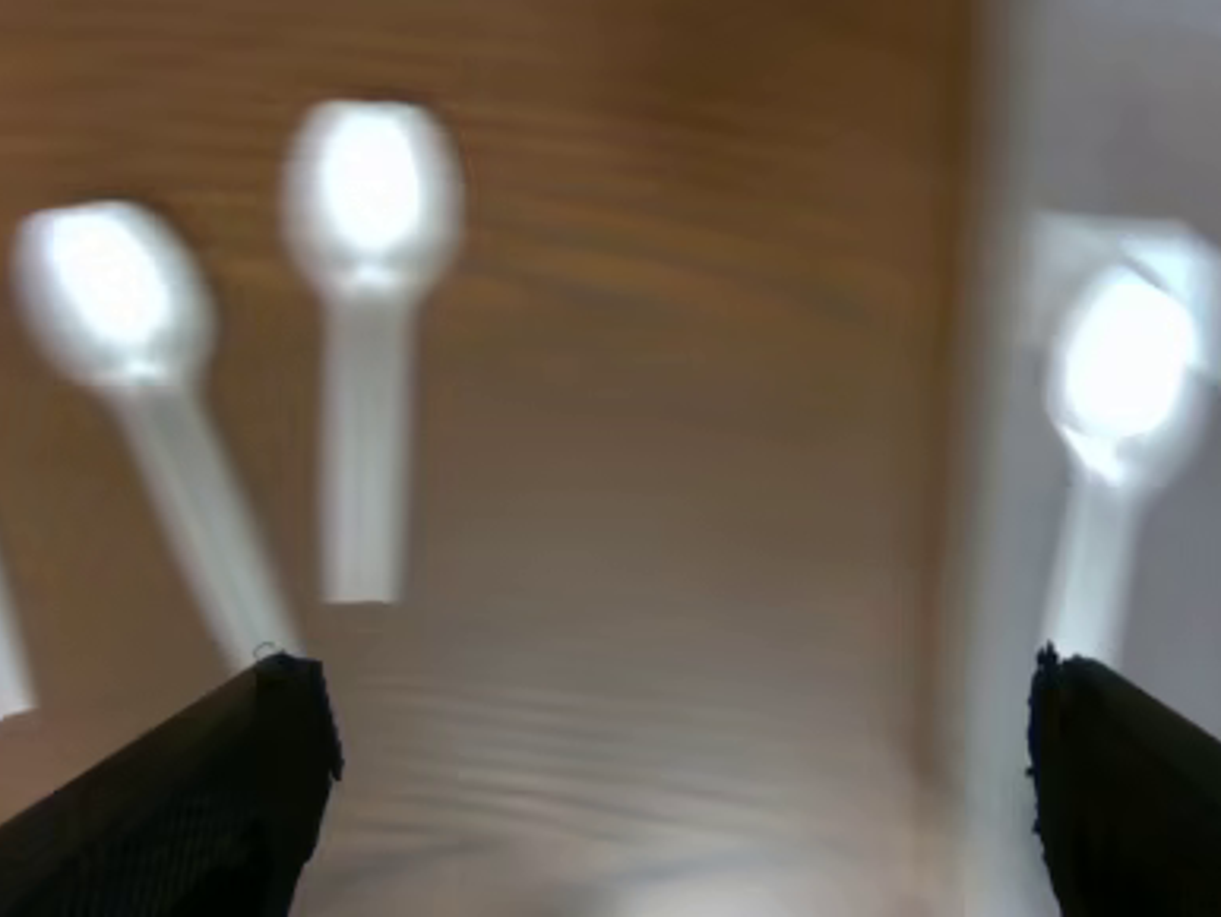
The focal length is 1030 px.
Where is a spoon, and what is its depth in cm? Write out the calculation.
Position in the image: (115, 301)
Edge pixels: (71, 205), (270, 643)
Span in the image = sqrt((270 - 71)**2 + (643 - 205)**2) = 481 px
Real span ~ 16.7 cm
Depth = focal length * real span / span in the image = 1030 * 16.7 / 481 = 35.8 cm
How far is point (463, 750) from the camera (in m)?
0.346
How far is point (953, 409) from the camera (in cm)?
35.2
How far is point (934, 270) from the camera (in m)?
0.355
